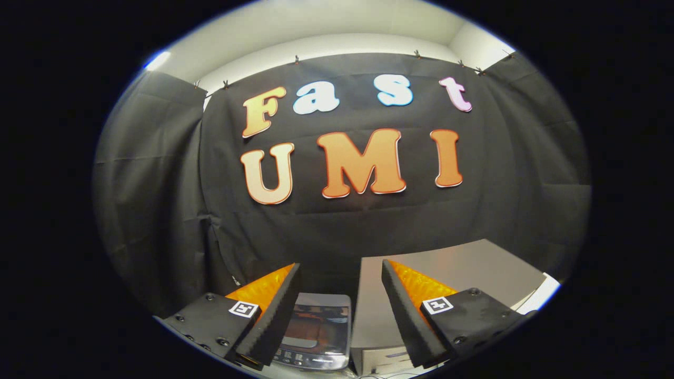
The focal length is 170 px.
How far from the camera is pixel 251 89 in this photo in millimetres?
785

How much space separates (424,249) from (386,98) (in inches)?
34.05

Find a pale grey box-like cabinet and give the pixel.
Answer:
(463, 268)

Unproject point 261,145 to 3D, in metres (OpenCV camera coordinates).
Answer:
(-0.414, -0.303, 0.793)

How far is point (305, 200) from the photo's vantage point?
775mm

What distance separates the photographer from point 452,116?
65.5 cm

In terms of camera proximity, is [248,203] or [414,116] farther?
[248,203]

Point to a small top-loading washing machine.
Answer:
[316, 331]

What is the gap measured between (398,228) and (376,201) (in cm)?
17.7

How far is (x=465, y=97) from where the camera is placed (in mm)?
628

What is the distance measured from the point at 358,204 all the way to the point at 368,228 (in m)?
0.131

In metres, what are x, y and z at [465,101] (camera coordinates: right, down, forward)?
(0.703, -0.619, 0.634)

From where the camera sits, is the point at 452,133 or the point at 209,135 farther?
the point at 209,135

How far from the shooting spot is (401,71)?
0.668 m

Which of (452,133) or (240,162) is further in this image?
(240,162)

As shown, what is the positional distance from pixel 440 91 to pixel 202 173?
4.928ft

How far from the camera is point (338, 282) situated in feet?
2.627

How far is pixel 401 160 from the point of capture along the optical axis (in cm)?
70.7

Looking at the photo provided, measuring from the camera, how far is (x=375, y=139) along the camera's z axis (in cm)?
71.1
